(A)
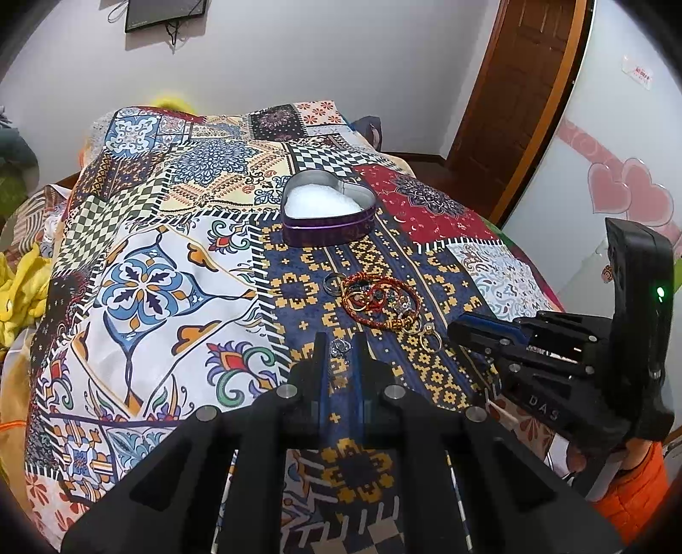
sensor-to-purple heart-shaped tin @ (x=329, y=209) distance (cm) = 26
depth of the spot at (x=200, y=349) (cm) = 14
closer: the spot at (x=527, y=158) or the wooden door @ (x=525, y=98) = spot at (x=527, y=158)
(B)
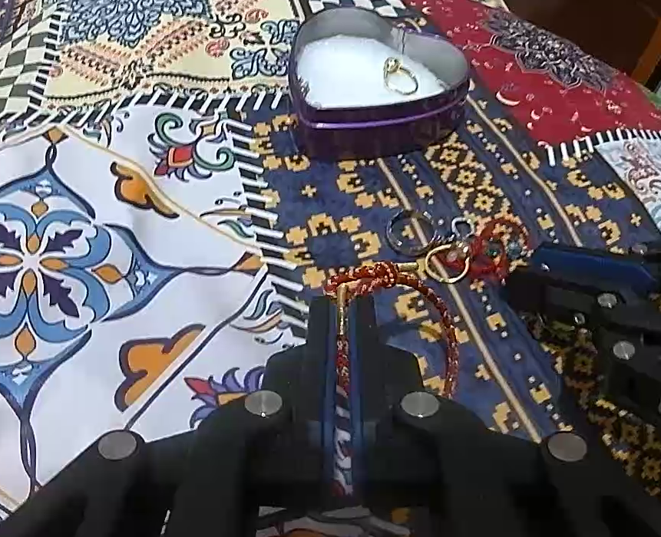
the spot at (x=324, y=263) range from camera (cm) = 20
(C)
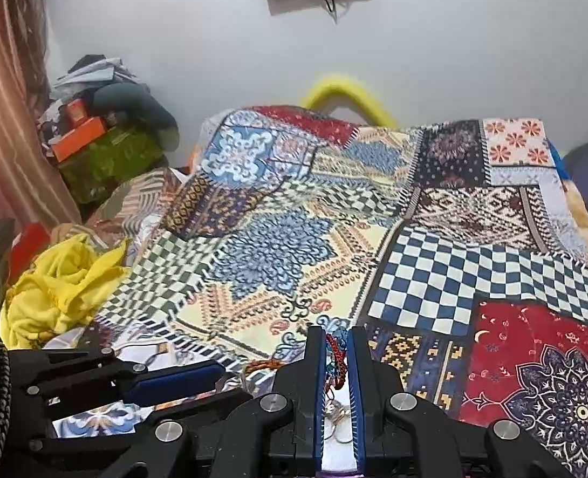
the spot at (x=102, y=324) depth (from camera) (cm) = 39
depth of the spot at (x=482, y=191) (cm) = 48
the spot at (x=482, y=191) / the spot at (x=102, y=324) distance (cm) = 61
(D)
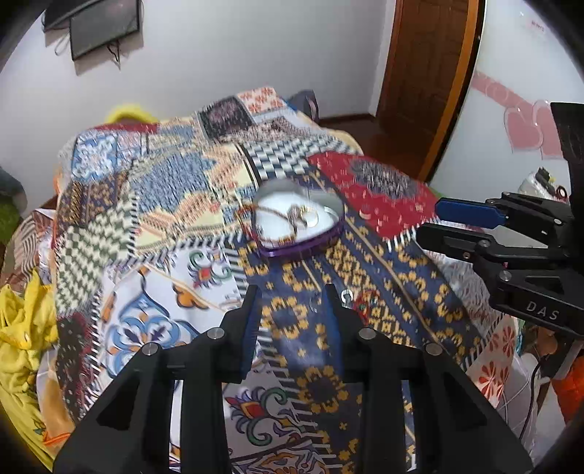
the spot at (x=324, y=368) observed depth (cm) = 16
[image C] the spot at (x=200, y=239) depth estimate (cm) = 50
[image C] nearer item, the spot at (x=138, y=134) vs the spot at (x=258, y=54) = spot at (x=258, y=54)
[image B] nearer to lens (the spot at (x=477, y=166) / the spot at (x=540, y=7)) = spot at (x=477, y=166)
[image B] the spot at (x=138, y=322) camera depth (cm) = 16
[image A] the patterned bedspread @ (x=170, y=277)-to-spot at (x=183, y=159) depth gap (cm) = 12
